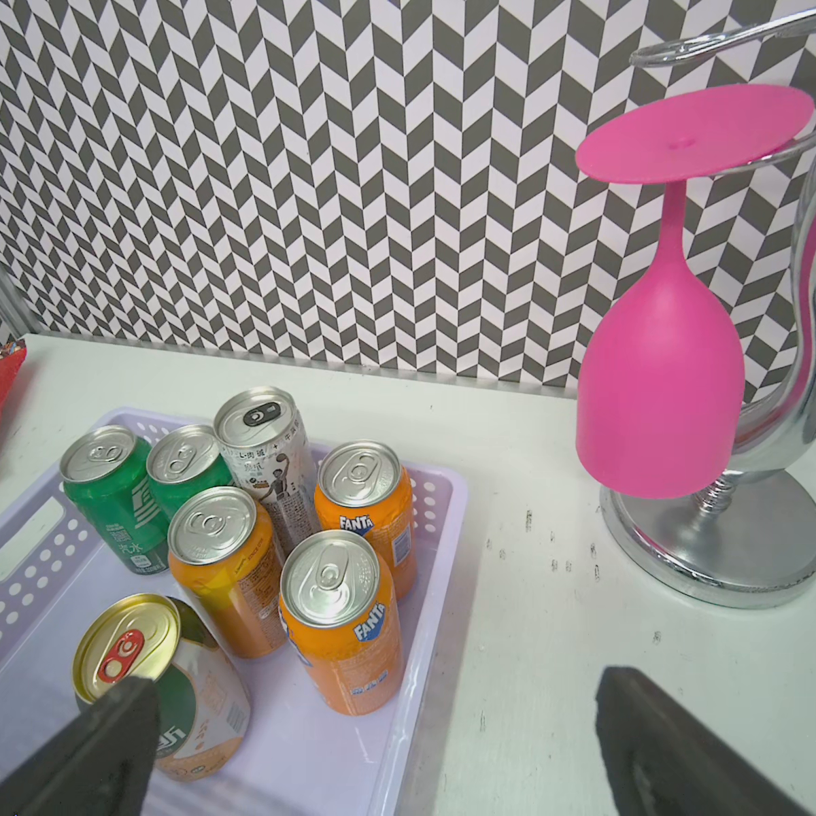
Which is safer from a crop that removes the top part of the photo, the orange can at (339, 599) or the green can at (104, 463)?
The orange can
A point further along the ray from the green-and-gold can at (149, 638) past the orange can at (339, 599) lies on which side of the orange can at (339, 599), right or left?
Right
Making a two-panel strip of the orange can at (339, 599) and the green-and-gold can at (149, 638) arranged as they are in the photo, which panel goes on the left, the green-and-gold can at (149, 638) or the orange can at (339, 599)?
The green-and-gold can
Of right or left, which half of the picture lacks the green can at (104, 463)?
Right
